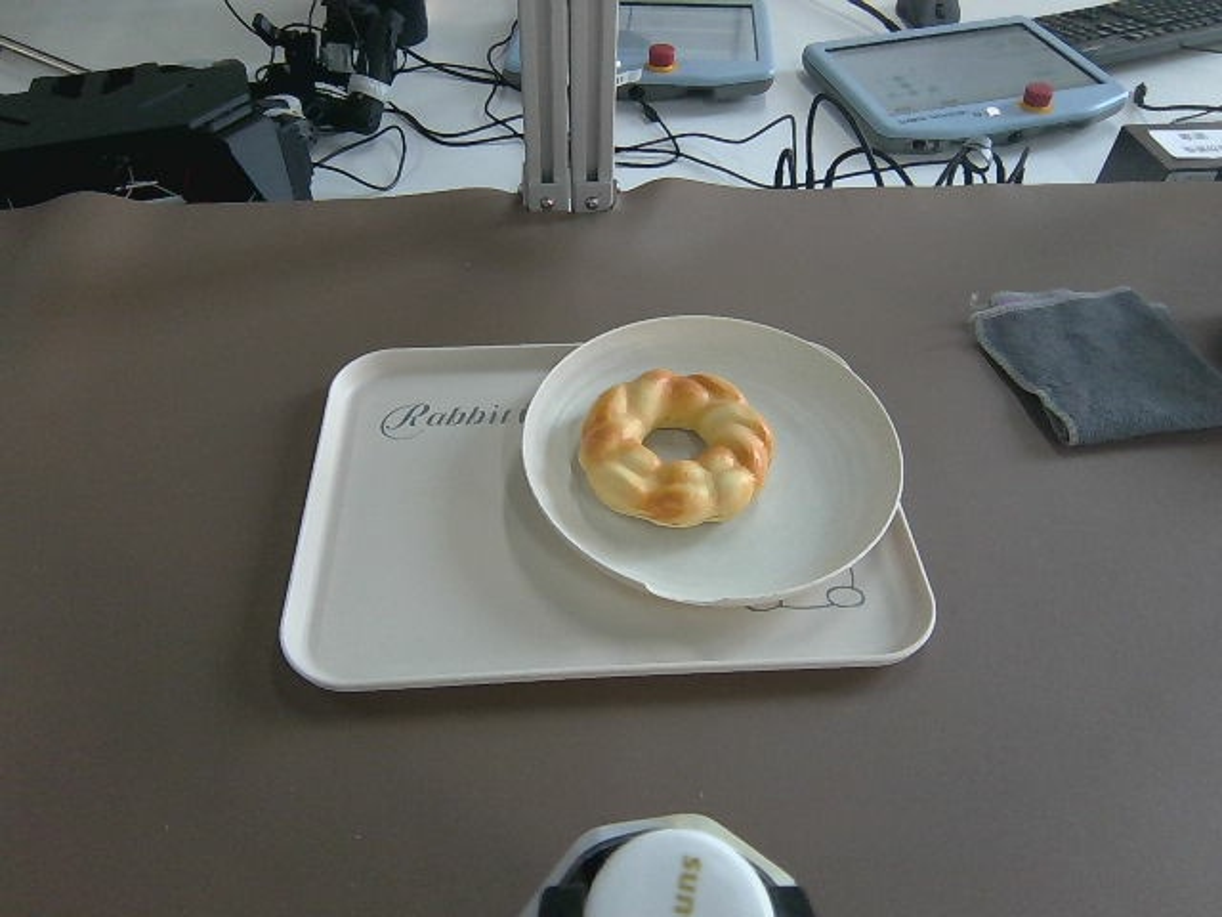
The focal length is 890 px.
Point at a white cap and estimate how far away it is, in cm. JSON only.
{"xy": [673, 870], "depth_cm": 17.0}
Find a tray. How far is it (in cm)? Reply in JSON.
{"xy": [434, 577], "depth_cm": 43.9}
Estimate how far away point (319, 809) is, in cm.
36.5
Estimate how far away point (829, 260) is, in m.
0.621
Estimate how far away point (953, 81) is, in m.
0.973
